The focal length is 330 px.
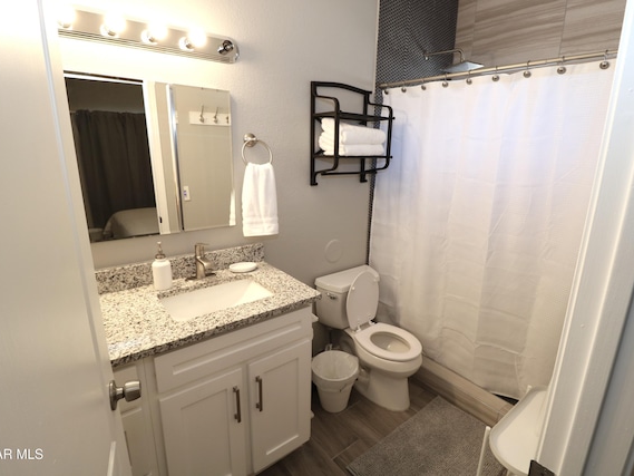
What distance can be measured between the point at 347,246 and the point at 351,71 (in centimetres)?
111

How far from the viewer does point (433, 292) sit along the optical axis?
216 centimetres

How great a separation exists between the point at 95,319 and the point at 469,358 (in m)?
2.04

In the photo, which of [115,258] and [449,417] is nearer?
[115,258]

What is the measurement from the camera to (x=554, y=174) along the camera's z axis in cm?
159

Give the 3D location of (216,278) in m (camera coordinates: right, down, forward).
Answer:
(-0.49, 0.20, 1.63)

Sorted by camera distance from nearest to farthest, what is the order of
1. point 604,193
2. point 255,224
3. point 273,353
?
point 604,193 < point 273,353 < point 255,224

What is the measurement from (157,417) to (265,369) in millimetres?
418

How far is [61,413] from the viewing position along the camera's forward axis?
0.42 metres

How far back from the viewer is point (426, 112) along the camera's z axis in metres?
2.03

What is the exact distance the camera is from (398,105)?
214cm

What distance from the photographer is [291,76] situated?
1.77 meters

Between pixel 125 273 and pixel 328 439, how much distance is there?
1.36 metres

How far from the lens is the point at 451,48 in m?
2.44

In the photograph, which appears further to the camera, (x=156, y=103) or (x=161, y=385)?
(x=156, y=103)

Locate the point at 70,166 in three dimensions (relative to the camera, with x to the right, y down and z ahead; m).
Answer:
(-0.48, -0.14, 0.65)

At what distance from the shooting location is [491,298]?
1.89 meters

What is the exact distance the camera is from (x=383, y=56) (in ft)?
7.06

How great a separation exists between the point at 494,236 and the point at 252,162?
1.39 meters

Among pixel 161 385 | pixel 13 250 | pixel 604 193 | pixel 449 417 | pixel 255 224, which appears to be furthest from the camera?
pixel 449 417

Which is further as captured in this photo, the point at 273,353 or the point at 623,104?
the point at 273,353

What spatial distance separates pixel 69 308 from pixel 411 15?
2.51 m

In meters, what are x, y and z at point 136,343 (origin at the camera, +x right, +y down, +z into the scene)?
(-0.59, 0.34, 1.09)
